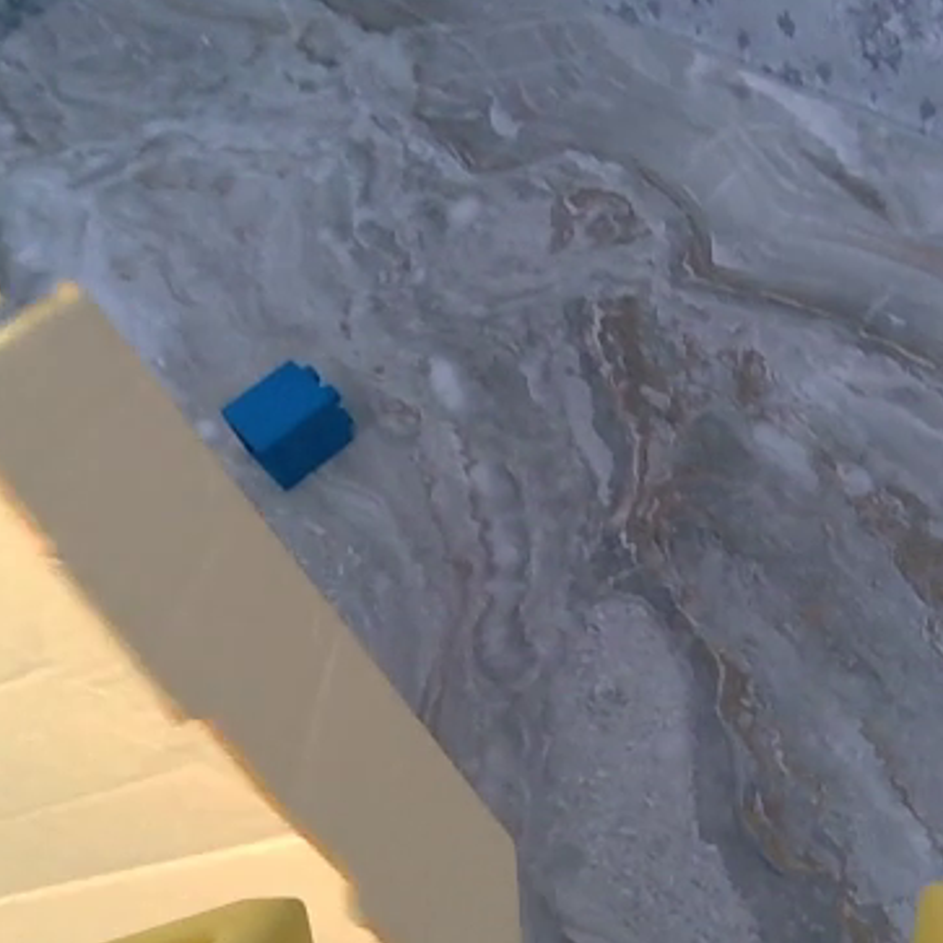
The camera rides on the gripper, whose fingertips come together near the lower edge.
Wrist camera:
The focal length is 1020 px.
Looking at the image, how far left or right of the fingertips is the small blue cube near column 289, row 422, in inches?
left: 5.1 in

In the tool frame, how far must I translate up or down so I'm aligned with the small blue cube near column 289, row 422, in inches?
down: 2.3 in

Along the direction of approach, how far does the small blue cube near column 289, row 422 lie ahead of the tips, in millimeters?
approximately 340 mm

